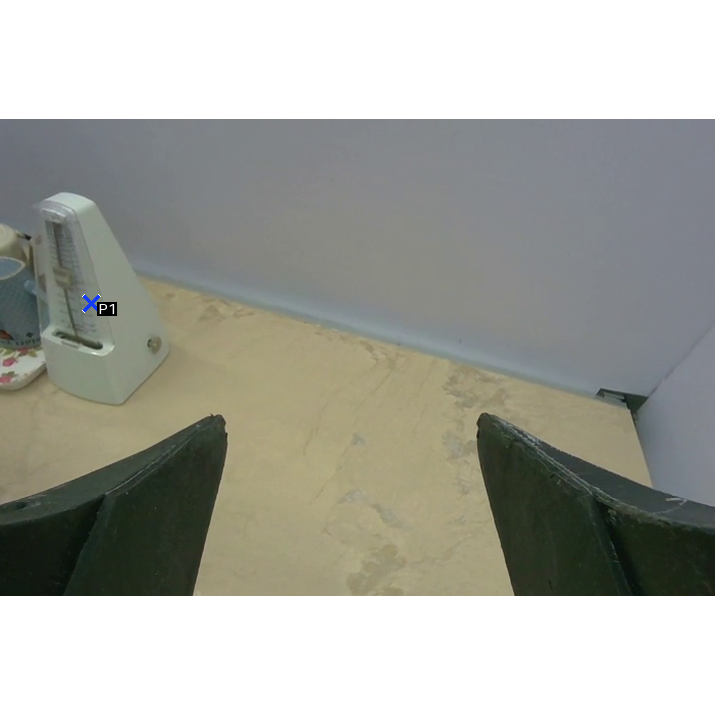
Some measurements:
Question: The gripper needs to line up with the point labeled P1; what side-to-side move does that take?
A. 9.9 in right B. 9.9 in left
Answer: B.

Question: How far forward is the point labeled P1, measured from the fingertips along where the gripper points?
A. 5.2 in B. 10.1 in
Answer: B.

